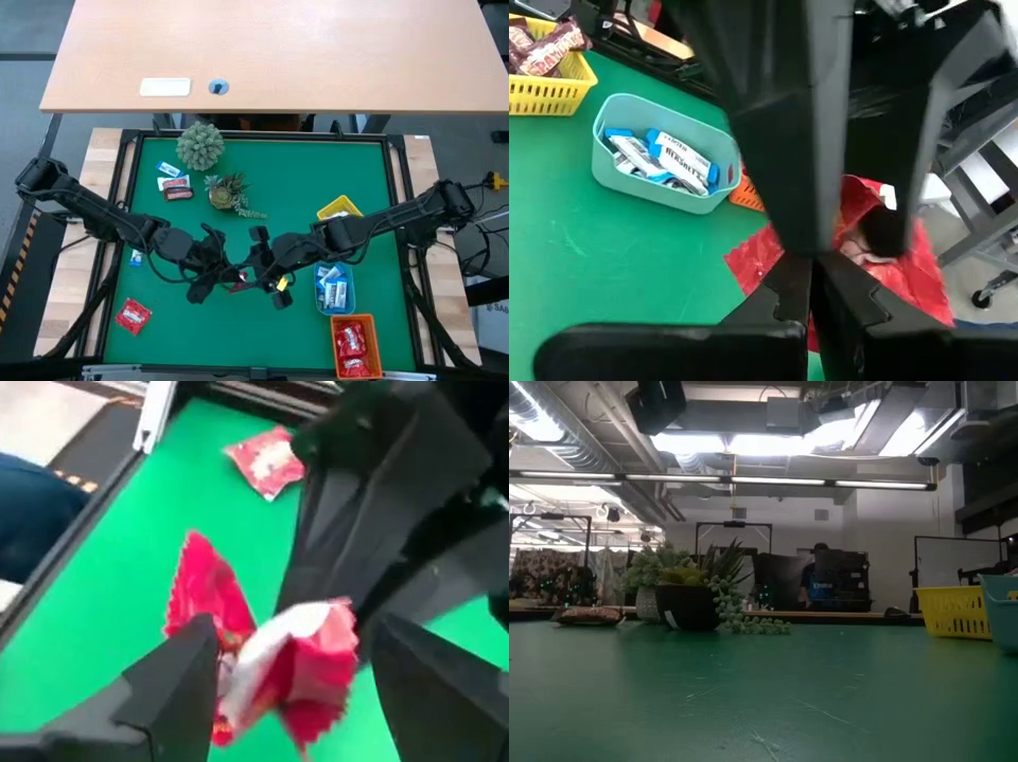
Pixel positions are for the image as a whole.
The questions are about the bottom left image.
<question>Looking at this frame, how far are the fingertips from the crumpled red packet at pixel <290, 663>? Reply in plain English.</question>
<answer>The Euclidean distance from the gripper fingertips to the crumpled red packet at pixel <290, 663> is 0.7 centimetres.</answer>
